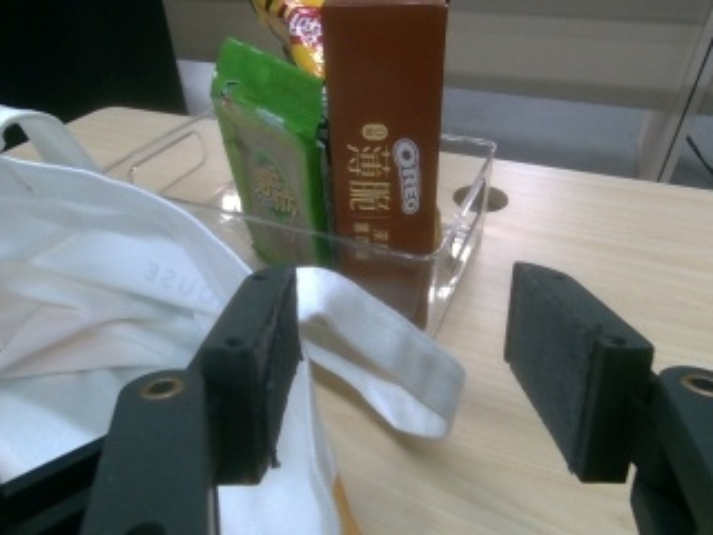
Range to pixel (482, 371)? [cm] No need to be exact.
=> about 29 centimetres
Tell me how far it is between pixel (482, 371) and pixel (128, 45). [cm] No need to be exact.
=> about 144 centimetres
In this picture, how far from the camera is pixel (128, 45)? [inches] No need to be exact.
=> about 53 inches
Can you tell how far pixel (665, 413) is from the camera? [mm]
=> about 62 millimetres
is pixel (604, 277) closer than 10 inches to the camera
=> no
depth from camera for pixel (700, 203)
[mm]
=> about 419 millimetres
